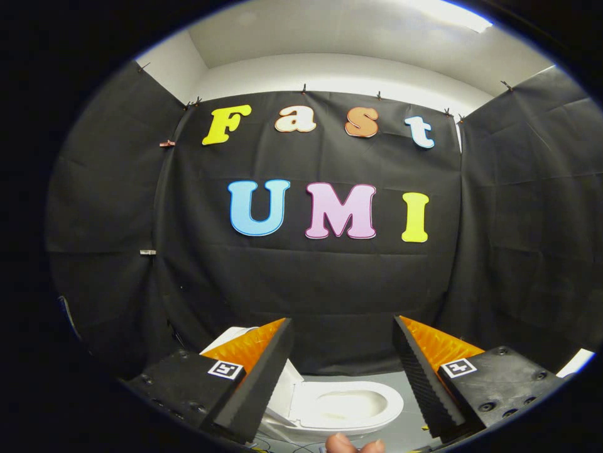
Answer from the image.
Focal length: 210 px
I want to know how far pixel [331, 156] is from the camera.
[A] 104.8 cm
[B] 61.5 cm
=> A
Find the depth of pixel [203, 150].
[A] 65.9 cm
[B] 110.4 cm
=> B
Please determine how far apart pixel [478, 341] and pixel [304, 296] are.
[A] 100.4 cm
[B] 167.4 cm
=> A
